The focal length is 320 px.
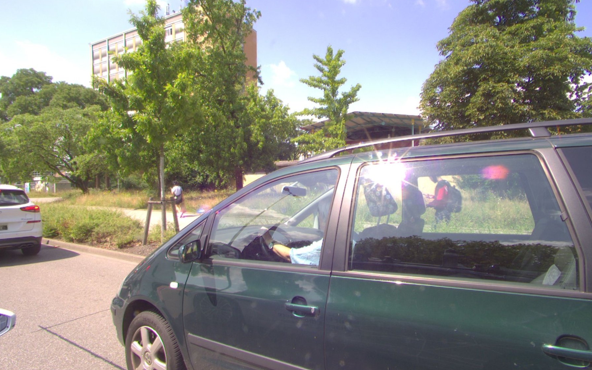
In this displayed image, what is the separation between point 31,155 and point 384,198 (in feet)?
105

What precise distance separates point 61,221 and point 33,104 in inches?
2152

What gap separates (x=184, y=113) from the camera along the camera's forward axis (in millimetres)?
7991

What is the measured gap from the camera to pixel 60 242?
30.0ft

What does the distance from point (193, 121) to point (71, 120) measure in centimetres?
2509

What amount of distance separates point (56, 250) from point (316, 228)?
26.7ft

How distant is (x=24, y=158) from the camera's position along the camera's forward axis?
83.1ft

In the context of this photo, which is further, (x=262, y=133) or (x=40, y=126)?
(x=40, y=126)

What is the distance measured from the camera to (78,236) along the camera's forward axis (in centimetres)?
913

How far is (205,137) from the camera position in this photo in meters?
19.4

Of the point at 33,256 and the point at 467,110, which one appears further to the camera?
the point at 467,110

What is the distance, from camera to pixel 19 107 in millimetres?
49498

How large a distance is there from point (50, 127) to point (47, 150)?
2.37 m

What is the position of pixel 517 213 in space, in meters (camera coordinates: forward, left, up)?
(1.38, -0.96, -0.12)

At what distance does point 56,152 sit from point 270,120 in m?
20.3

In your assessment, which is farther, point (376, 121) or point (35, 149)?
point (376, 121)

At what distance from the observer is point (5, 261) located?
702 centimetres

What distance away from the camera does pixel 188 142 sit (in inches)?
802

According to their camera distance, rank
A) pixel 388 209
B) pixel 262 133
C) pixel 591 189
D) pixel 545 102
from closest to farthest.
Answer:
pixel 591 189 < pixel 388 209 < pixel 545 102 < pixel 262 133

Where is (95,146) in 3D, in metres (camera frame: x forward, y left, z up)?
(17.79, 10.90, 2.00)

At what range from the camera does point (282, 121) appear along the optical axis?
17.8 m

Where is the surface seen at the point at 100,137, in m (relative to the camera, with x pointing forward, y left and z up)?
(18.02, 10.74, 2.51)

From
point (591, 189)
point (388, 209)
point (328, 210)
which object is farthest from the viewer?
point (328, 210)
